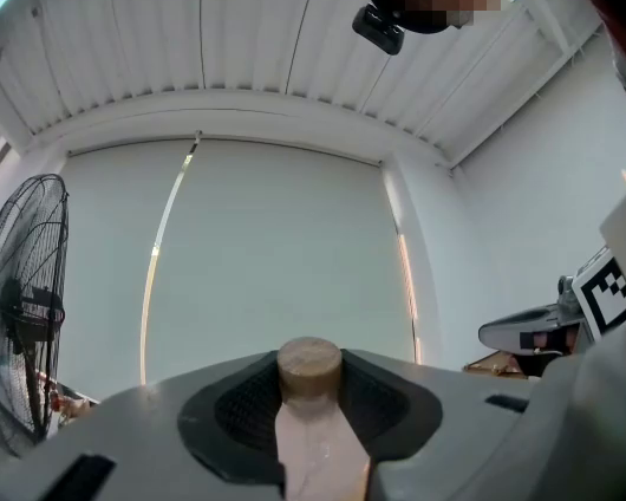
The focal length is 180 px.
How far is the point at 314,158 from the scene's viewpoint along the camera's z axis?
149.0cm

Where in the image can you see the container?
[312, 433]

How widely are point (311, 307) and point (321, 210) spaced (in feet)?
2.260

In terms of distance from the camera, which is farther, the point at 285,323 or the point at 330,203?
the point at 330,203

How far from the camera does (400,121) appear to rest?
156.1cm

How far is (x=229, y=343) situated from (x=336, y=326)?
0.609 metres

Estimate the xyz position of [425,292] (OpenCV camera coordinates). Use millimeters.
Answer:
(817, 293, 1155)

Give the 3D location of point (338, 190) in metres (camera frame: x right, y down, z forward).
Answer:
(0.207, -0.486, 1.418)

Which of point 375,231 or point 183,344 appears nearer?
point 183,344

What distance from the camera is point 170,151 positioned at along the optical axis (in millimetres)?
1122

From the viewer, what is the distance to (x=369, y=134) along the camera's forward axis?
4.901ft

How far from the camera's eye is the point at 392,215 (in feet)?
4.969

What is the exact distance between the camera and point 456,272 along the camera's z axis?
1228 millimetres

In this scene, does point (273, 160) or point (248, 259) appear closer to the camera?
point (248, 259)

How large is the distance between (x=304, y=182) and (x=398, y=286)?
3.503ft

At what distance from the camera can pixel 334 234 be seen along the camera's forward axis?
1.245 metres

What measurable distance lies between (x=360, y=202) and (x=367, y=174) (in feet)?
1.331

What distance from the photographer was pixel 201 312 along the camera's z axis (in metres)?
0.816
